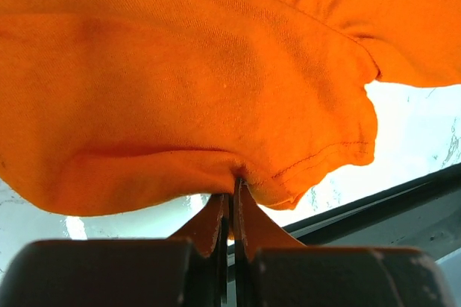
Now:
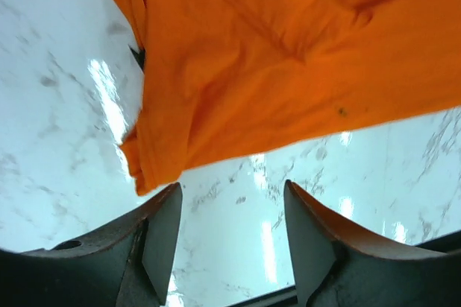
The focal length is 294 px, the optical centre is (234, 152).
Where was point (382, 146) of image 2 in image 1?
out of view
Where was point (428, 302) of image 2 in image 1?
on the gripper
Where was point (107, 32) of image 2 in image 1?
out of view
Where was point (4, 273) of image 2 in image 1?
on the gripper
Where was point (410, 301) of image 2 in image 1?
on the gripper
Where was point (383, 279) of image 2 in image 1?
on the gripper
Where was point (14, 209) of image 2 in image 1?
out of view
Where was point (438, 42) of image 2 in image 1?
out of view
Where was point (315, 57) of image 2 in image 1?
out of view
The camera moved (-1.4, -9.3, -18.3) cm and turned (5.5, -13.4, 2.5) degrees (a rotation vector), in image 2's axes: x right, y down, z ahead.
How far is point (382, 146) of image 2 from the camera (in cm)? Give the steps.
Match in image 1: out of view, so can't triangulate
Depth ~ 31.1 cm
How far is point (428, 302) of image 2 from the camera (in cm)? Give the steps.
Match in image 1: it moves with the camera, so can't triangulate
Depth ~ 4.3 cm
